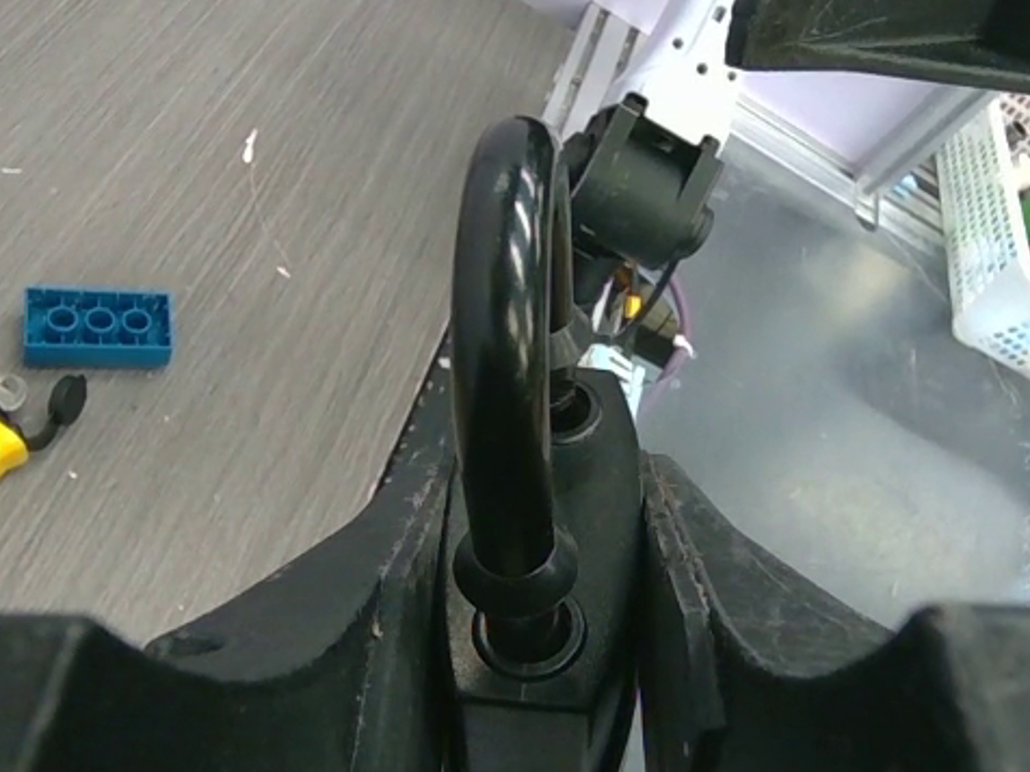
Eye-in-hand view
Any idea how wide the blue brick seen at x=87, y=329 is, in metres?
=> 0.04
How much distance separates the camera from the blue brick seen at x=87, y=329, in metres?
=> 0.43
